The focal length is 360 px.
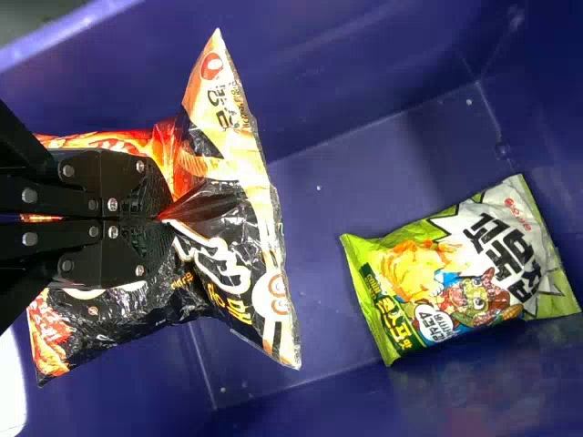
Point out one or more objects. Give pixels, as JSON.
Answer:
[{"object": "purple crate", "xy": [365, 55]}]

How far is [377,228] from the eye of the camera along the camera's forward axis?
0.251m

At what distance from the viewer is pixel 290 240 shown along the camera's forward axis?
262 millimetres
